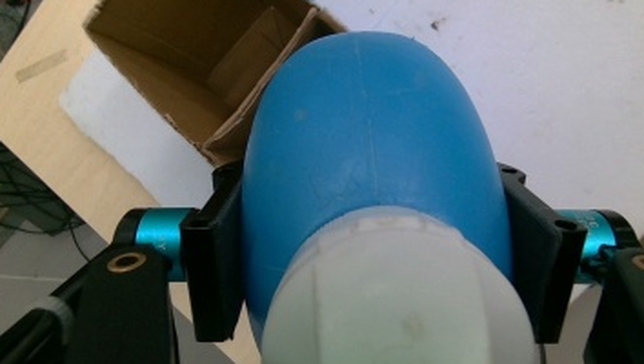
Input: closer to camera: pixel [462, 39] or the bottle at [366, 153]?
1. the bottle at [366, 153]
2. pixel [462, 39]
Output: 1
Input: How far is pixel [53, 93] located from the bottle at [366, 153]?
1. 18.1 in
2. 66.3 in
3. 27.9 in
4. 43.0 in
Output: 1
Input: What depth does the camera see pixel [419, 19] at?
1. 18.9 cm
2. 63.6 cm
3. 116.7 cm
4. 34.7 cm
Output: 4
